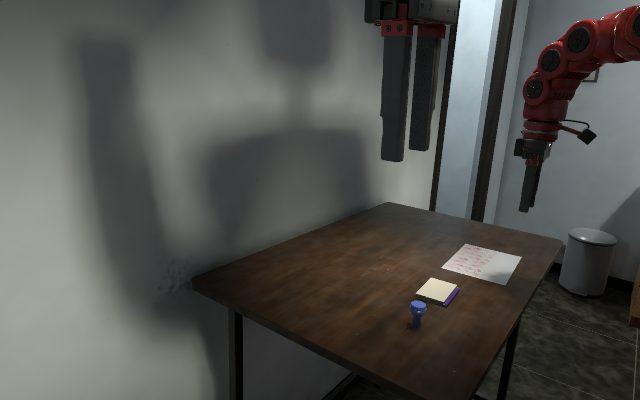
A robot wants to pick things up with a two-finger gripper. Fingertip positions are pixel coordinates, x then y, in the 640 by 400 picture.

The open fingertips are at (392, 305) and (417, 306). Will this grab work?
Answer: No

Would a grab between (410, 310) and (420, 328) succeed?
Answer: Yes

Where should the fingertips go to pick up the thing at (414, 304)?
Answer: [[403, 316], [430, 321]]

